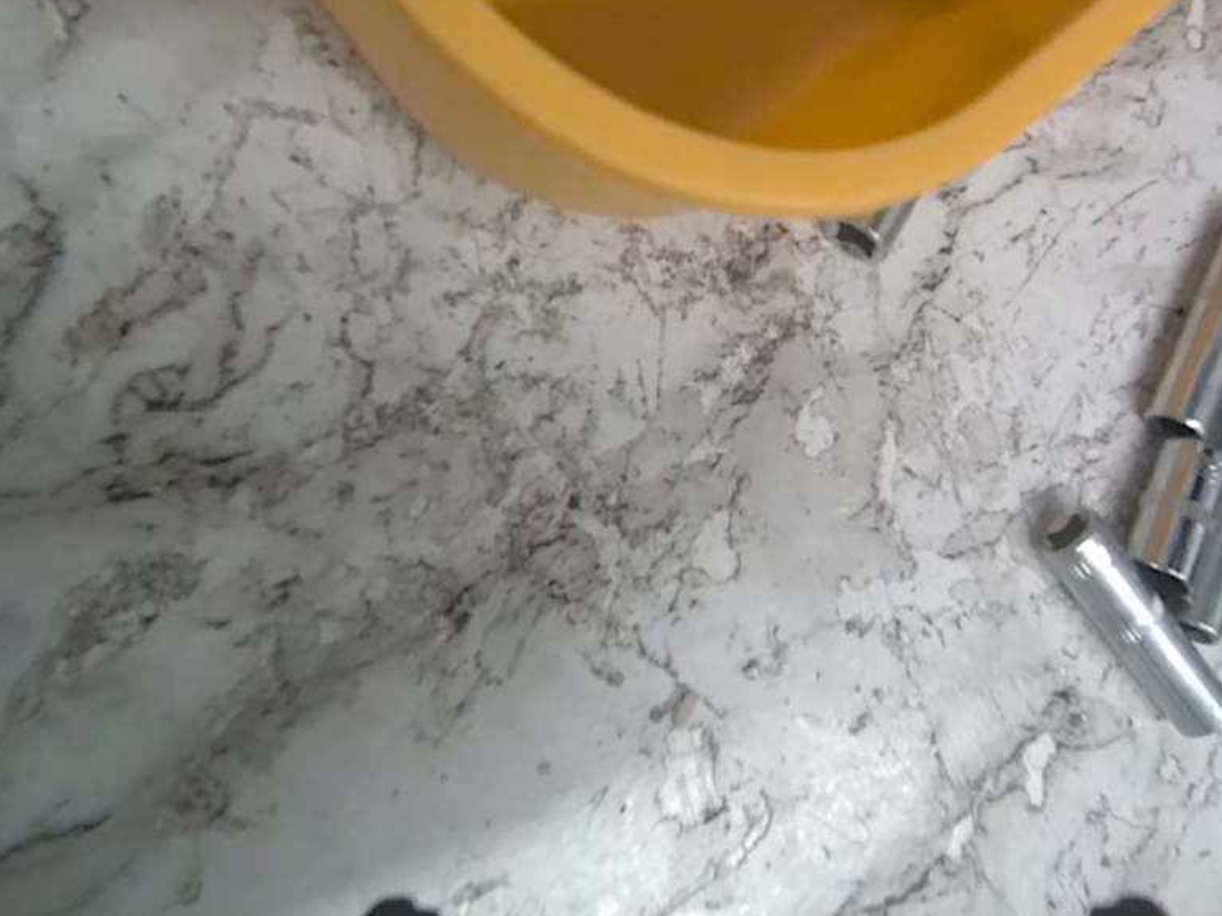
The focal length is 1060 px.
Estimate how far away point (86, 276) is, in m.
0.131
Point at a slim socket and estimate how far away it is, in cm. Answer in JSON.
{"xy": [1097, 576], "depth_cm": 18.2}
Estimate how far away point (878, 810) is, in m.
0.172
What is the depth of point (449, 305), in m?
0.150
